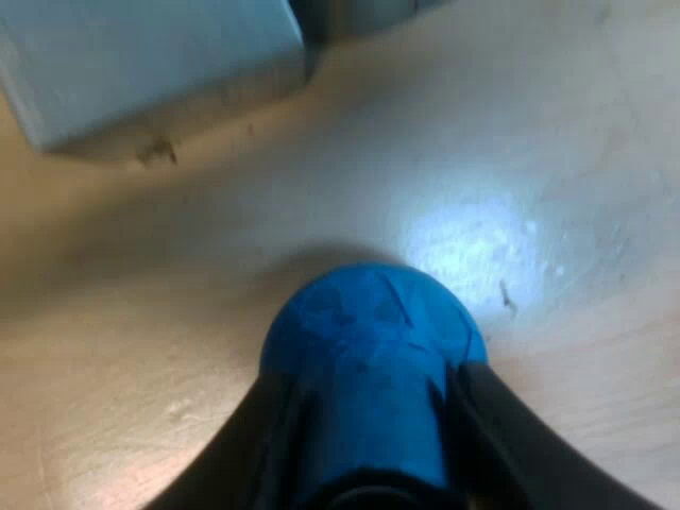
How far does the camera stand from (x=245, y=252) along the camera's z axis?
16.2cm

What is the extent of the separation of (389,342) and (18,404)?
0.103 m

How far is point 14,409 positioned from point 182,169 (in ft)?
0.240

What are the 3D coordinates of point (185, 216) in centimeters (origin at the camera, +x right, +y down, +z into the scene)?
(-4.1, -1.4, 16.1)

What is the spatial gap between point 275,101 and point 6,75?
0.064m

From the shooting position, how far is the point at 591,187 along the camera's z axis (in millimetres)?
167

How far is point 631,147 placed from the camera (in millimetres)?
167

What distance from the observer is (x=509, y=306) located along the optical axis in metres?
0.168

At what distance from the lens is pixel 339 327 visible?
12.2cm

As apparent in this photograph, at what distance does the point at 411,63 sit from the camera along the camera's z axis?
161 mm

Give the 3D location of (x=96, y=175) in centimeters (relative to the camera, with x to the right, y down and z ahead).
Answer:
(-6.2, -2.3, 15.9)

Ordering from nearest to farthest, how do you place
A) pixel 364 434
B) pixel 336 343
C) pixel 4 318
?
1. pixel 364 434
2. pixel 336 343
3. pixel 4 318

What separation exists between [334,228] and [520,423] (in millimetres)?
84

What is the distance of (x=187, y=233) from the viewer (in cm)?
16.1

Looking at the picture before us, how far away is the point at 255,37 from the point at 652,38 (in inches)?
4.34

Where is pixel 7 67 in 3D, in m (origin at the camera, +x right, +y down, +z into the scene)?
(-0.057, -0.034, 0.108)

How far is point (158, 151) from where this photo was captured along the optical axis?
15.8 centimetres

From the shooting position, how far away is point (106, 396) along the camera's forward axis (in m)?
0.163

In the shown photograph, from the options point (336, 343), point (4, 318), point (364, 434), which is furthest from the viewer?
point (4, 318)

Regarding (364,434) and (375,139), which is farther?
(375,139)

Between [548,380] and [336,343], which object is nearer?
[336,343]

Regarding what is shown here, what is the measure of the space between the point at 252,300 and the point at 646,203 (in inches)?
4.13
